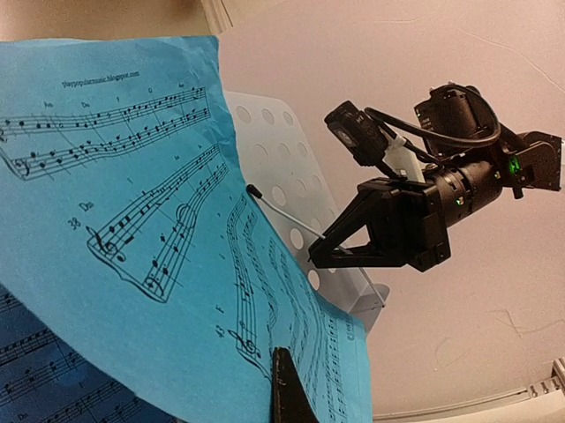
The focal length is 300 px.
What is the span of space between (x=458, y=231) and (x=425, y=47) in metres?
0.349

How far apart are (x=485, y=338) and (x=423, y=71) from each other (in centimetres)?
55.6

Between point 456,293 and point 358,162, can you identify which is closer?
point 358,162

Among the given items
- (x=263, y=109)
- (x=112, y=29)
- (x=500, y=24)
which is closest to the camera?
(x=263, y=109)

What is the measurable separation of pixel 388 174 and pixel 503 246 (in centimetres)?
42.3

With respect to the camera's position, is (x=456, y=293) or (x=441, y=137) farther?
(x=456, y=293)

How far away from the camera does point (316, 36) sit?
52.0 cm

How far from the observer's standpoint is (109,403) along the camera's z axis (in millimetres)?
100

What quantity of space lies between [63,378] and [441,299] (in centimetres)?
61.4

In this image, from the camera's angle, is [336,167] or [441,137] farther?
[336,167]

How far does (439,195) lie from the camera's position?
20.6 centimetres

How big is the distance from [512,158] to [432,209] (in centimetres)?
11.4

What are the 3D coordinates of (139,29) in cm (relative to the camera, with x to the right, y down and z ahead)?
(-47.8, -62.5, 86.0)

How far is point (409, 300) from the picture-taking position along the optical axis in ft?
1.790

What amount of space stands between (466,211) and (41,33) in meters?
1.050

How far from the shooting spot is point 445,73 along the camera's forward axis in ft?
1.461

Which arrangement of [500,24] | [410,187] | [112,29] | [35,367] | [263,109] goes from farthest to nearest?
[112,29] > [500,24] > [263,109] > [410,187] > [35,367]

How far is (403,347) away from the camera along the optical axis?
56.0 cm

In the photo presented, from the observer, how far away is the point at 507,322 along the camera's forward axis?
1.524 ft

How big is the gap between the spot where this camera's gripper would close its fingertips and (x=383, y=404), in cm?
70.9

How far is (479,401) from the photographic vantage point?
48.2cm

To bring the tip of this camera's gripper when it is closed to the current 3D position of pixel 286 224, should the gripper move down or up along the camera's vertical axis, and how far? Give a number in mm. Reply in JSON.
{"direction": "up", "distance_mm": 36}

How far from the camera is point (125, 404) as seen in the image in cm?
10.5

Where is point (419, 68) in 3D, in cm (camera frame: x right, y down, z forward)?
(26.3, -25.0, 46.2)

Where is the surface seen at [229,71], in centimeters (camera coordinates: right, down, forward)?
(-9.6, -29.1, 60.2)

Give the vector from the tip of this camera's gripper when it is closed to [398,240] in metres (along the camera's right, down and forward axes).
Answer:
(0.103, -0.025, 0.140)

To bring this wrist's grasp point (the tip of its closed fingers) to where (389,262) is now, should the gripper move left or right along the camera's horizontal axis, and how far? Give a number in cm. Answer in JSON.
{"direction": "right", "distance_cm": 9.7}
